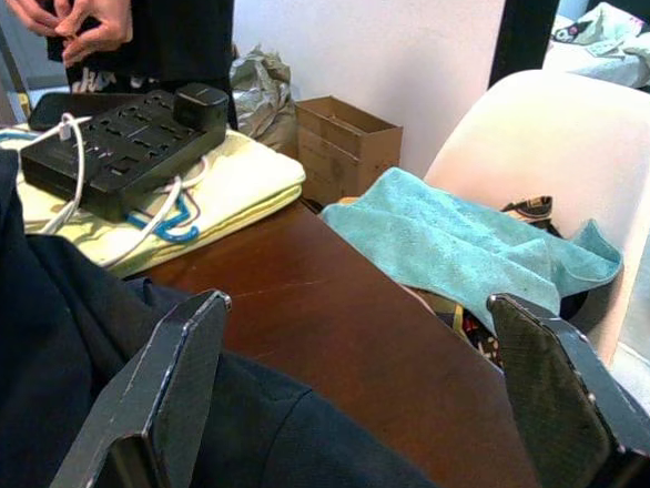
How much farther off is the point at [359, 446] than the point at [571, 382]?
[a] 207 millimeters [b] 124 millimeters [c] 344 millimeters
b
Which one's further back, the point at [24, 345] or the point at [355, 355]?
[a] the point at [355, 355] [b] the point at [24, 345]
a
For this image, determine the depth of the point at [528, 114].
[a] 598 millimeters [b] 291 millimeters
a
